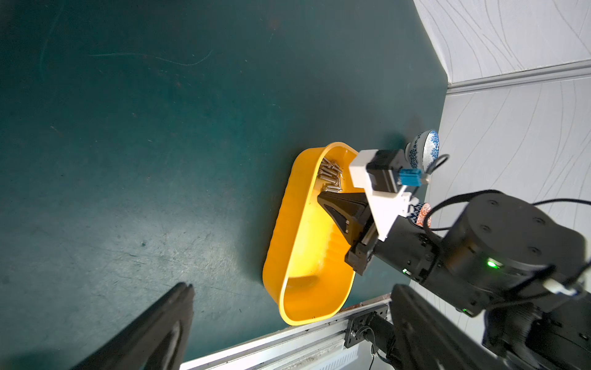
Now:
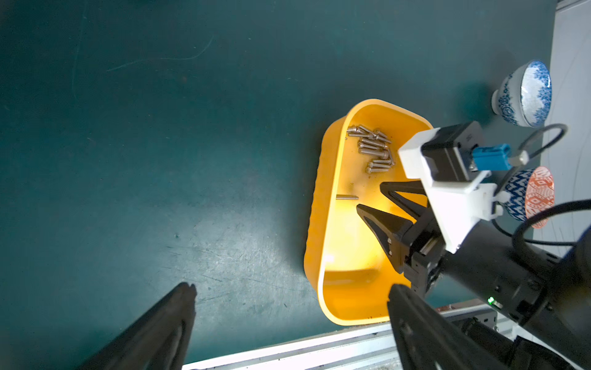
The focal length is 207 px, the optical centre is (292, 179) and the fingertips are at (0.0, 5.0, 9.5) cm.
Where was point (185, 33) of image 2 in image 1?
[186, 39]
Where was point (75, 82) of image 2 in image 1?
[45, 59]
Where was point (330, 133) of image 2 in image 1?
[303, 160]
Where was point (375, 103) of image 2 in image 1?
[341, 145]
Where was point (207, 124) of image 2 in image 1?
[193, 133]
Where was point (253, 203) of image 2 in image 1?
[226, 215]
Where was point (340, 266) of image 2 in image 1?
[293, 273]
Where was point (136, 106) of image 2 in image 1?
[119, 102]
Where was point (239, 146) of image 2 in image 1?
[221, 159]
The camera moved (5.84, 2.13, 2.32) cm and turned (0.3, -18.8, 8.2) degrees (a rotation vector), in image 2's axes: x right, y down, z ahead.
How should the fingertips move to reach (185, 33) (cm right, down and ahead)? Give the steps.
In image 1: (186, 39)
Lens distortion: small
With the camera's turn undone = (186, 39) rotated by (-0.3, 18.8, -8.2) degrees = (246, 66)
Shift in x = 246 - 185 = 61 px
Pixels from centre = 246 - 292 = -46 px
Depth = (focal length * move right - pixels from centre * move ahead) / shift = (207 * 5.84 - (-46) * 2.32) / 61 = (1208.88 - (-106.72)) / 61 = 1315.6 / 61 = 21.6 cm
Right of the camera ≈ -11.2 cm
Down from the camera ≈ -14.3 cm
From the fingertips = (right, down, depth) - fingertips = (-11.2, -14.3, 21.6) - (0.0, 5.0, 9.5) = (-11.2, -19.3, 12.1) cm
Would the fingertips close on that exact spot? no
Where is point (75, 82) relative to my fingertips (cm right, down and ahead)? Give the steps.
In image 1: (45, 59)
Lens distortion: small
With the camera's turn undone = (45, 59) rotated by (-0.3, 18.8, -8.2) degrees = (157, 114)
Shift in x = 157 - 75 = 82 px
Pixels from centre = 157 - 292 = -135 px
Depth = (focal length * move right - pixels from centre * move ahead) / shift = (207 * 5.84 - (-135) * 2.32) / 82 = (1208.88 - (-313.2)) / 82 = 1522.08 / 82 = 18.6 cm
Right of the camera ≈ -19.7 cm
Down from the camera ≈ -8.2 cm
From the fingertips = (right, down, depth) - fingertips = (-19.7, -8.2, 18.6) - (0.0, 5.0, 9.5) = (-19.7, -13.2, 9.1) cm
Would the fingertips close on that exact spot? no
